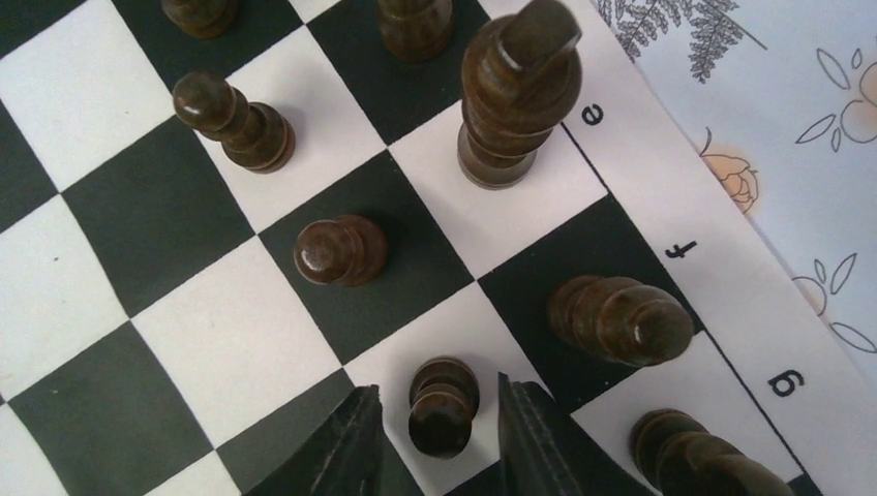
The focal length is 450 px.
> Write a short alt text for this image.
Dark wooden chess pieces on a board, seen from above
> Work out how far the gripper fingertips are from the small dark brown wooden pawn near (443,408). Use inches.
It measures 0.8 inches.
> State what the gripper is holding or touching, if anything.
The gripper's black fingers are on either side of a dark brown pawn, but they don't appear to be touching it.
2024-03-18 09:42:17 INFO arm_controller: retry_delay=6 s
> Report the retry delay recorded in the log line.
The retry delay is 6 s.
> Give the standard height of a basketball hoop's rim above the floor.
A standard basketball rim is 10 feet, or about 3.05 metres, above the floor.
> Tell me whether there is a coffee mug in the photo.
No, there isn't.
